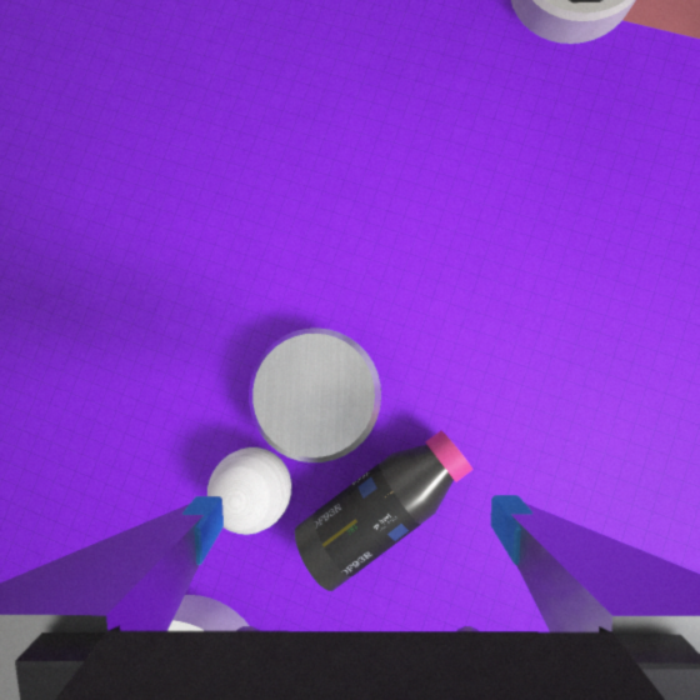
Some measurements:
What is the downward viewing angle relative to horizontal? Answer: Approximately 84 deg
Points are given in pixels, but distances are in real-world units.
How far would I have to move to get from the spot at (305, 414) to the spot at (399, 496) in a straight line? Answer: Approximately 74 millimetres
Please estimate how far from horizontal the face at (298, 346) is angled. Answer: Approximately 0 deg
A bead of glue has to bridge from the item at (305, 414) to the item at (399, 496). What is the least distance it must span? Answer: Approximately 17 millimetres
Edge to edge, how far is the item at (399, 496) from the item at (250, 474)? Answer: Approximately 12 millimetres
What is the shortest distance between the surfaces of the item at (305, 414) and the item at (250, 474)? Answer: Approximately 5 millimetres
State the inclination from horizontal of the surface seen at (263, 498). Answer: Approximately 36 deg
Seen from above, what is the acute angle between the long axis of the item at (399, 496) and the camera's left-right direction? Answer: Approximately 37 deg
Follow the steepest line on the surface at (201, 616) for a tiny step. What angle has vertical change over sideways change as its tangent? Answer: Approximately 89 deg
